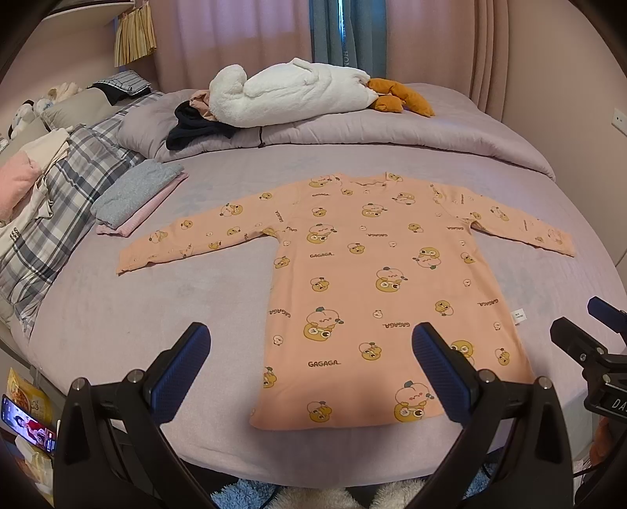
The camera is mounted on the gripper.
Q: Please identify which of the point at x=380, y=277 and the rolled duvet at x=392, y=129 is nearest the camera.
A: point at x=380, y=277
